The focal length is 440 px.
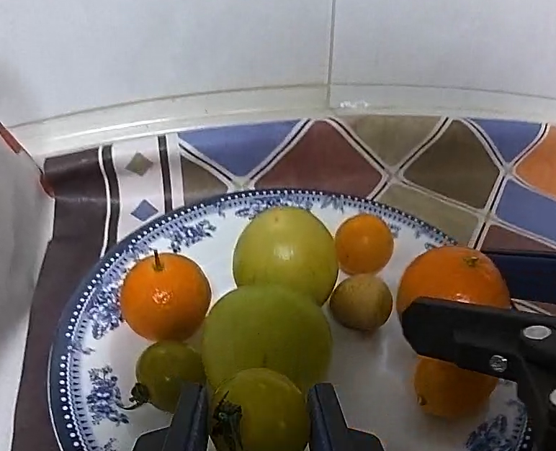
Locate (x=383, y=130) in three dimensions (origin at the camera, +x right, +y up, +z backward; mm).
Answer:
(74, 68, -304)

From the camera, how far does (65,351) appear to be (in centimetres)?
17.3

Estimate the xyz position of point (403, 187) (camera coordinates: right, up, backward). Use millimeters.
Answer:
(90, 29, -309)

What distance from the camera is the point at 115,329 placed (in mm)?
188

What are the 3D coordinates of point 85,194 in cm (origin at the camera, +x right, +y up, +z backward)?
(-12.6, 2.3, -27.2)

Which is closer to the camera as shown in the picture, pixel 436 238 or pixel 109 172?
pixel 436 238

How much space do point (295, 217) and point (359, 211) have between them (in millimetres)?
80

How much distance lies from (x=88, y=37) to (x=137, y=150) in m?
0.083

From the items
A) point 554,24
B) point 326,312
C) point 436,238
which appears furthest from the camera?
point 554,24

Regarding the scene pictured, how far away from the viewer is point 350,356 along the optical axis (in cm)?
18.8

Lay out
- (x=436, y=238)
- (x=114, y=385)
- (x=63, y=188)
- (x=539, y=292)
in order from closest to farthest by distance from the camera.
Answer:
(x=539, y=292) < (x=114, y=385) < (x=436, y=238) < (x=63, y=188)

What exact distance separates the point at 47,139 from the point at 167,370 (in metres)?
0.202

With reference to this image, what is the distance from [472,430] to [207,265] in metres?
0.153

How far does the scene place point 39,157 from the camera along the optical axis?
262 millimetres

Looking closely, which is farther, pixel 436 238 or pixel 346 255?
pixel 436 238

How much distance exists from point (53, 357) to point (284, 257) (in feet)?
0.361

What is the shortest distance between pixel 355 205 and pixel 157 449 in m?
0.206

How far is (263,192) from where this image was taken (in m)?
0.275

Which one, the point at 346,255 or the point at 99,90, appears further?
the point at 99,90

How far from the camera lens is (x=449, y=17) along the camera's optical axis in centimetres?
29.1

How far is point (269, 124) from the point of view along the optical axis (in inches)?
11.29

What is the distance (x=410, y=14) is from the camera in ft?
0.933

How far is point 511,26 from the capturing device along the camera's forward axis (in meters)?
0.303
